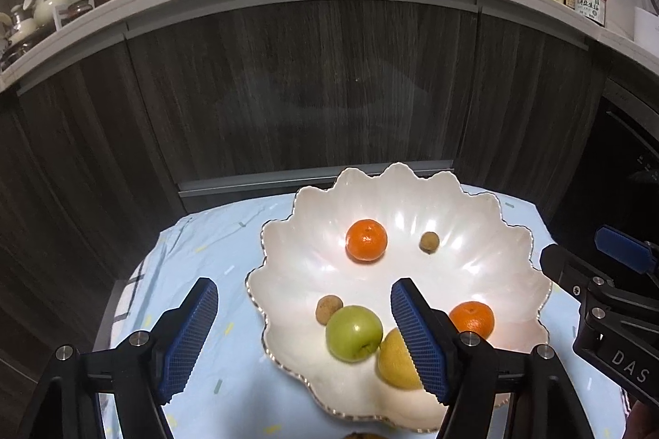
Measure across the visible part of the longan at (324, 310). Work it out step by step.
True size ≈ 2.8 cm
Edge pixels: (316, 319), (337, 296)
Size in the image = √((337 - 316)² + (319 - 296)²) = 31 px
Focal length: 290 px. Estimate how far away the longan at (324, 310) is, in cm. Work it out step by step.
Depth = focal length · true size / size in the image = 290 · 2.8 / 31 = 26.2 cm
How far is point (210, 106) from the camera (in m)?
0.437
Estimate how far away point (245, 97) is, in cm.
43.2
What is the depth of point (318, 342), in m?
0.233
